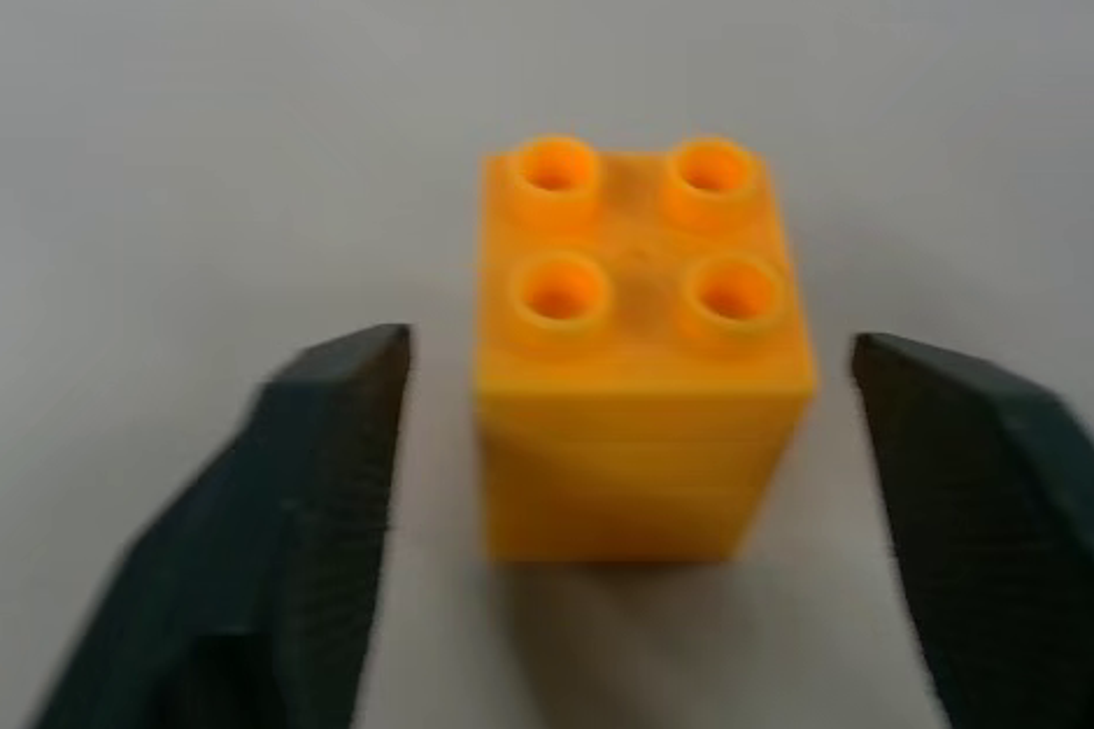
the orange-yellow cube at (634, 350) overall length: 1.8 inches
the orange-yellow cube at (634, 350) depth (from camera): 3.4 inches
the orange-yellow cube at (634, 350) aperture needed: 1.3 inches
